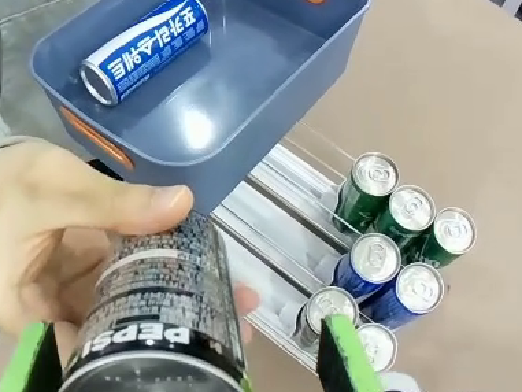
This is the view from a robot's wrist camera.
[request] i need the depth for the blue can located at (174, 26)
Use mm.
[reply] 452 millimeters
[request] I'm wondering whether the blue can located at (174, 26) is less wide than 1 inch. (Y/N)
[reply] N
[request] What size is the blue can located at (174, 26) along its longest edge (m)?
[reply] 0.137 meters
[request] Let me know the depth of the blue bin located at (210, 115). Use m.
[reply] 0.454 meters
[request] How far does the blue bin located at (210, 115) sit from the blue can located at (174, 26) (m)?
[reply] 0.091 meters
